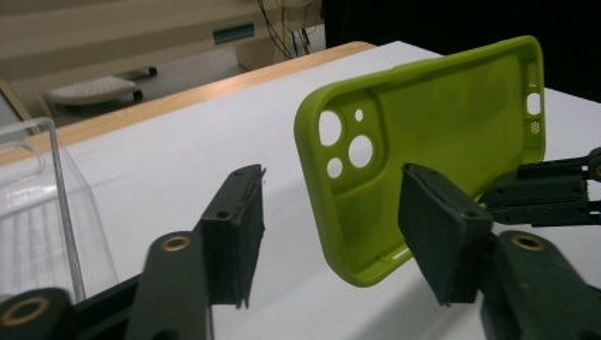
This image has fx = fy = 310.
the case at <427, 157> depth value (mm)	138
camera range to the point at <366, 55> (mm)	534
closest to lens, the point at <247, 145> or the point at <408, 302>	point at <408, 302>
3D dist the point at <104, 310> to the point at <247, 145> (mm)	285
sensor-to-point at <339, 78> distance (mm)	468
